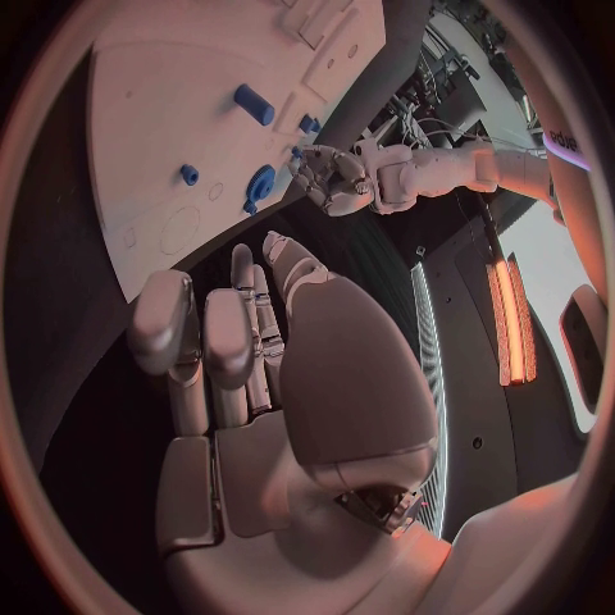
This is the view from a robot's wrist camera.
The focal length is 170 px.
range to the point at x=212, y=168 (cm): 15.5
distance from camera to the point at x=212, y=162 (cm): 14.7
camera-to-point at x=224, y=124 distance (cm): 12.1
